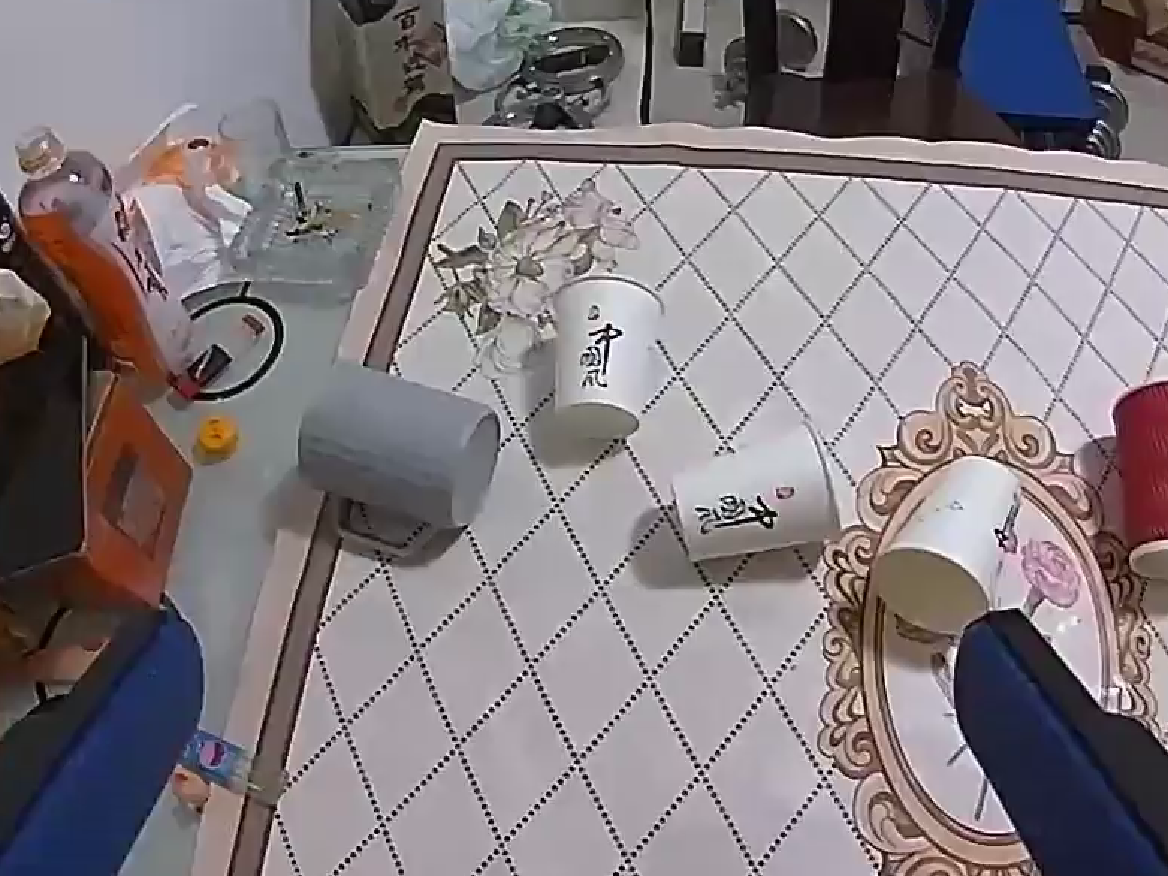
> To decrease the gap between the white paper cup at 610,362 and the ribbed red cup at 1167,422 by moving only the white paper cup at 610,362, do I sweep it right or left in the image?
right
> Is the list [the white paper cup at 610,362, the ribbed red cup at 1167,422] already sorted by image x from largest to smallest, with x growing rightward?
no
